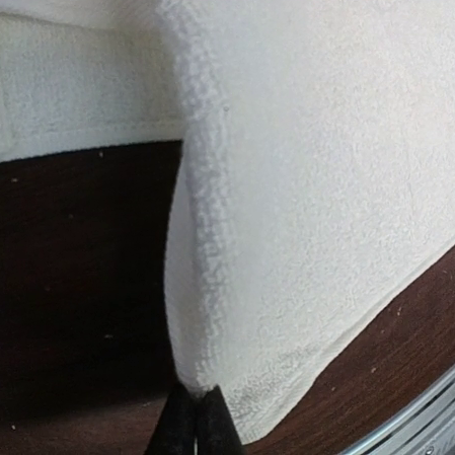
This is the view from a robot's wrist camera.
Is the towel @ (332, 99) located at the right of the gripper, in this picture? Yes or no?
Yes
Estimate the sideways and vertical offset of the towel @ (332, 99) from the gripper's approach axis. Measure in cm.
5.1 cm right, 8.1 cm up
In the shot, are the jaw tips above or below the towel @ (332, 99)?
Below
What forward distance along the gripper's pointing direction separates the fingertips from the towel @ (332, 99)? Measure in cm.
Approximately 6.0 cm
